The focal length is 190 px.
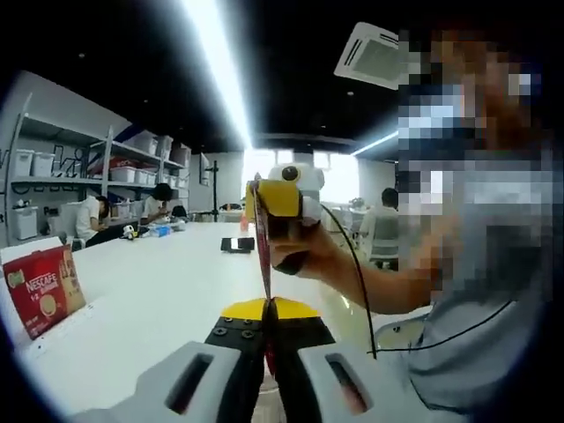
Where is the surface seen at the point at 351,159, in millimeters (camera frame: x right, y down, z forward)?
(2287, -1589, 5057)

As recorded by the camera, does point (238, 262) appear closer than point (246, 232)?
Yes

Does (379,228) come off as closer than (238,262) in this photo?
No

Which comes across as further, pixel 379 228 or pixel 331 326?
pixel 379 228

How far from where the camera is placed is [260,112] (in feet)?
10.492

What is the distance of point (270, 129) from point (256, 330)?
14.663 feet

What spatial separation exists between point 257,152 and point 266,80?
3.051m

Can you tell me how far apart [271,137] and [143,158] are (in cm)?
322.6

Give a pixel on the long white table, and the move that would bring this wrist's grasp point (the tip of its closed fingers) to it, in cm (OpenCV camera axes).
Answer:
(150, 300), offset (-33.0, 18.2, 25.1)

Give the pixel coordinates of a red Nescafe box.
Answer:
(40, 289)

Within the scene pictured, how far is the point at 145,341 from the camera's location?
0.225 meters

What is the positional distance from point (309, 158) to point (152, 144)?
4.083 meters

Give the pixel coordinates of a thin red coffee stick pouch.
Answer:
(263, 256)

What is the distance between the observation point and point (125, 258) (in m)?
0.626

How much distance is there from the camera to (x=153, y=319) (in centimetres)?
30.1

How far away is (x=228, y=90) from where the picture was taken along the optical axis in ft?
7.063

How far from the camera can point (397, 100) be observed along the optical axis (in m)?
2.028

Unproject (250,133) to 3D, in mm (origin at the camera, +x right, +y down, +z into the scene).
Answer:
(-591, -1973, 4286)

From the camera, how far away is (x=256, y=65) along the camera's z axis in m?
1.784

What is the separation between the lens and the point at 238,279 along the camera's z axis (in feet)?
1.889
